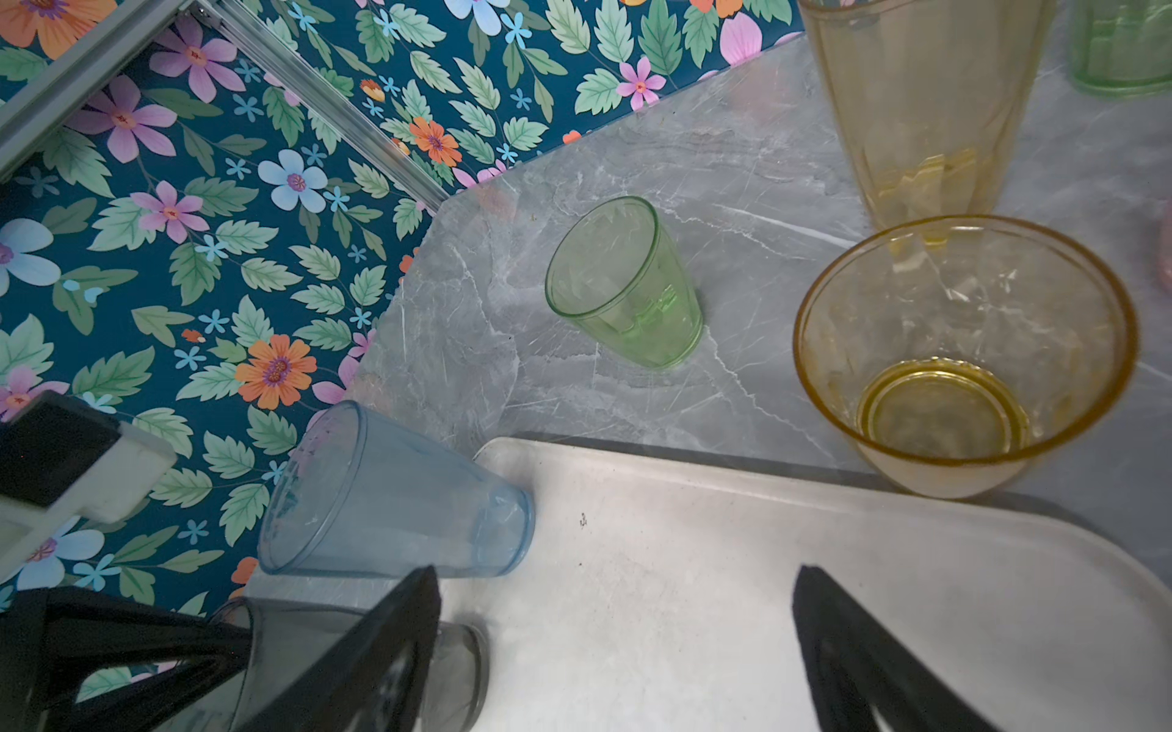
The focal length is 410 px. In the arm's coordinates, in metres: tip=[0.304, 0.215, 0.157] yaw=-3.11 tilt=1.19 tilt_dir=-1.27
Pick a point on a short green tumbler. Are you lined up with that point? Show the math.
Short green tumbler: pixel (629, 291)
Where the gripper would land if lowered straight down: (786, 631)
Offset right in the image ≈ -0.021 m
Offset up in the image ≈ 0.142 m
Image right, in the arm's axes = (cos(yaw), sin(yaw)) = (cos(-3.11), sin(-3.11)) = (-1.000, -0.032)
Image up, in the arm's axes = (-sin(yaw), cos(yaw)) = (0.032, -1.000)
Move = offset right × image right + offset up × image up = -0.021 × (-1.000, -0.032) + 0.142 × (0.032, -1.000) = (0.026, -0.141) m
New position = tip + move = (0.304, 0.215) + (0.026, -0.141) = (0.330, 0.074) m
Distance to move = √(0.026² + (-0.141)²) = 0.143 m
Lined up (within 0.02 m)? 0.143 ≥ 0.02, so no
